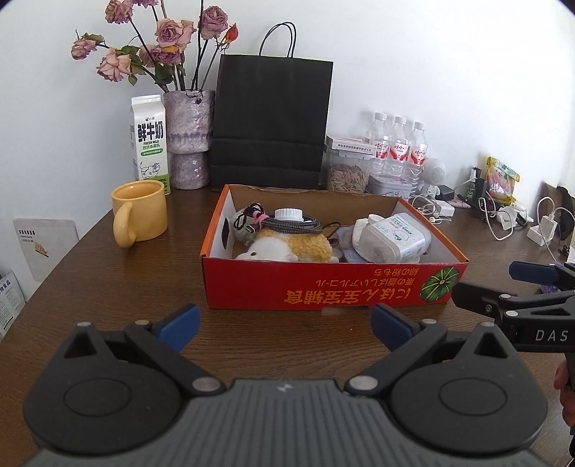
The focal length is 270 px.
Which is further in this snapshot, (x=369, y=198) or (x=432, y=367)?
(x=369, y=198)

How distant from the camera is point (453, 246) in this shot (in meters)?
0.321

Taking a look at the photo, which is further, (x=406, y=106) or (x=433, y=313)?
(x=406, y=106)

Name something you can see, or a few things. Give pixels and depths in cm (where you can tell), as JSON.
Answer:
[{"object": "plush toy", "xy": [288, 248]}, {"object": "red box", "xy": [323, 284], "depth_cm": 27.8}, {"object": "table", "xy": [108, 280], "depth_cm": 30.4}]

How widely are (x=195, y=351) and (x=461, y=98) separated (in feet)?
3.021

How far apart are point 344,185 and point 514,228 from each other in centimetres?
61.9

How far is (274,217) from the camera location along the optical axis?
0.364 m

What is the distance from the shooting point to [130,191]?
413 millimetres

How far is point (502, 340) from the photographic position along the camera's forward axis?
6.4 centimetres

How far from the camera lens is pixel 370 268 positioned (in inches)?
10.66

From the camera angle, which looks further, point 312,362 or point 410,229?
point 410,229

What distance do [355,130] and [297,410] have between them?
72.7 centimetres

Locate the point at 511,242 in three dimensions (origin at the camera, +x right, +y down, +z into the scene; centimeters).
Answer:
(61.2, 0.7, 53.7)

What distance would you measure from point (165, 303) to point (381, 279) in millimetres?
249

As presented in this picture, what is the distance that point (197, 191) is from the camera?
0.604m

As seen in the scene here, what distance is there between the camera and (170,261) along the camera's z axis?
0.360 m

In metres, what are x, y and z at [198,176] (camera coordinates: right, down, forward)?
(-0.208, -0.151, 0.608)

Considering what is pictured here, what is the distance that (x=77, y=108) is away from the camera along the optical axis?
1.808 feet
